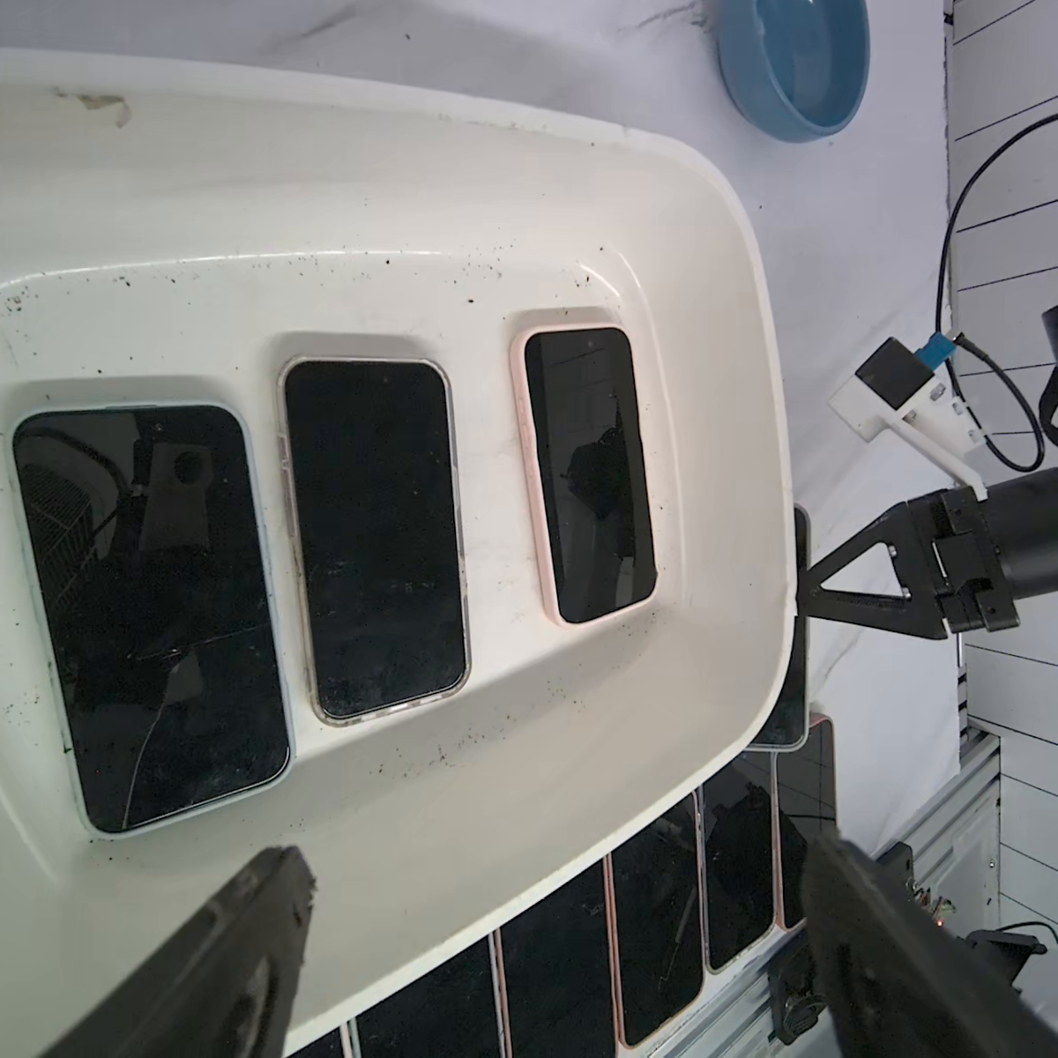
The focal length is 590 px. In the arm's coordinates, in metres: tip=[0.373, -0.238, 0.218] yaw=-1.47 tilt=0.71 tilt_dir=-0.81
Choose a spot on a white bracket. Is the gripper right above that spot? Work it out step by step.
White bracket: pixel (947, 420)
Going straight down, the gripper lands at: (284, 632)
Gap right in the picture ~ 0.282 m
Gap up in the picture ~ 0.086 m
Picture right, in the arm's axes = (cos(yaw), sin(yaw)) = (cos(-1.47), sin(-1.47)) = (0.101, -0.995)
Picture up, in the arm's axes = (-sin(yaw), cos(yaw)) = (0.995, 0.101)
Move = gap right * picture right + gap up * picture up = 0.282 * (0.101, -0.995) + 0.086 * (0.995, 0.101) = (0.114, -0.272) m
Goal = tip + move = (0.373, -0.238) + (0.114, -0.272) = (0.487, -0.510) m
Length of the move = sqrt(0.114**2 + (-0.272)**2) = 0.295 m
Lined up (within 0.02 m)? 0.295 >= 0.02, so no
